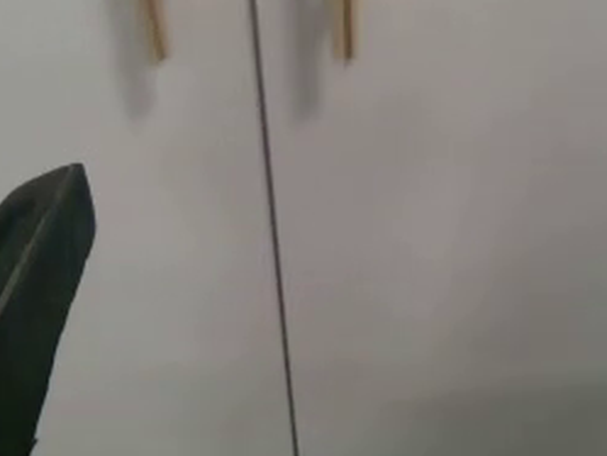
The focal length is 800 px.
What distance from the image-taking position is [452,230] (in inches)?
17.02

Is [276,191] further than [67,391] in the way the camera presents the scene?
No

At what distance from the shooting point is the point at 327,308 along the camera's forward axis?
47.7cm

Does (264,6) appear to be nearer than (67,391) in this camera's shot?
Yes

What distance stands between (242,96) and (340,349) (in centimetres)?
20.2

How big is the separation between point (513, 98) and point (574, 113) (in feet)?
0.107

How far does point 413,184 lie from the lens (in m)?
0.409

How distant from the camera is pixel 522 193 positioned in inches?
16.30

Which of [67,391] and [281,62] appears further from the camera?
[67,391]

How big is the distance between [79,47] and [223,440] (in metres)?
0.329

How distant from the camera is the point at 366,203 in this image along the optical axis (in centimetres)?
41.7

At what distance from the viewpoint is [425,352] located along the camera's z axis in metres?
0.510

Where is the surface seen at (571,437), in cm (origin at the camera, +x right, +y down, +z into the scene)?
(20.5, 15.9, 59.0)

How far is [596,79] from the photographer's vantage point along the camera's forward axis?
36.4 centimetres

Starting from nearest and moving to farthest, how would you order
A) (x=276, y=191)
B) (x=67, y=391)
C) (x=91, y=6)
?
(x=91, y=6)
(x=276, y=191)
(x=67, y=391)

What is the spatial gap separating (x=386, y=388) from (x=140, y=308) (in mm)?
178

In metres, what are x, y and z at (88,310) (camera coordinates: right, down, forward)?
(-0.127, 0.049, 0.474)

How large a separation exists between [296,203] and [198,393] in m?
0.187

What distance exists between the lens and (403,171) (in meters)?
0.403

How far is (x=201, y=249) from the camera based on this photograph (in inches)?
17.33

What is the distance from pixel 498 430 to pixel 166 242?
29.9 centimetres

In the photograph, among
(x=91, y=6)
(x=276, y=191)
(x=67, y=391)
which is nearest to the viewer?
(x=91, y=6)

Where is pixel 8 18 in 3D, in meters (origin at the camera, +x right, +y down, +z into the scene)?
(-0.126, -0.090, 0.340)
